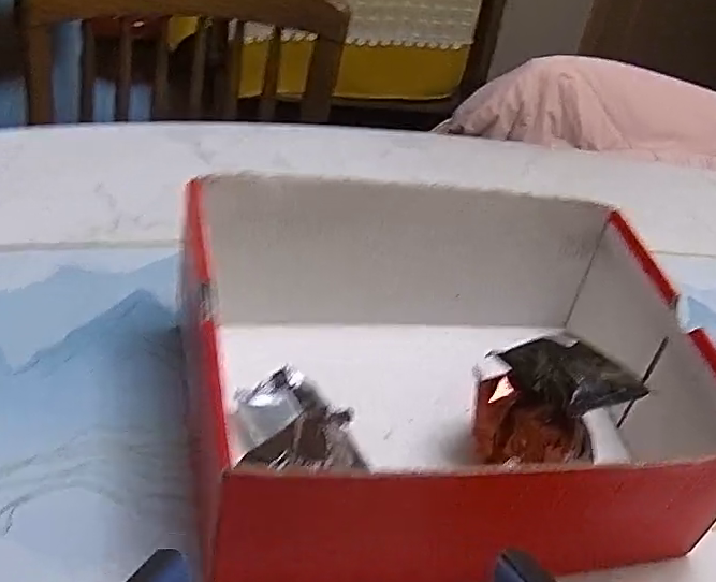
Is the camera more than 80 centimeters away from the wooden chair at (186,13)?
yes
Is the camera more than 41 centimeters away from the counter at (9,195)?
yes
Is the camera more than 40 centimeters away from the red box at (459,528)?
no
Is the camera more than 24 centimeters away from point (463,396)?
yes
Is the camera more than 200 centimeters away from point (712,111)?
no
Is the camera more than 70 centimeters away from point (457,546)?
no
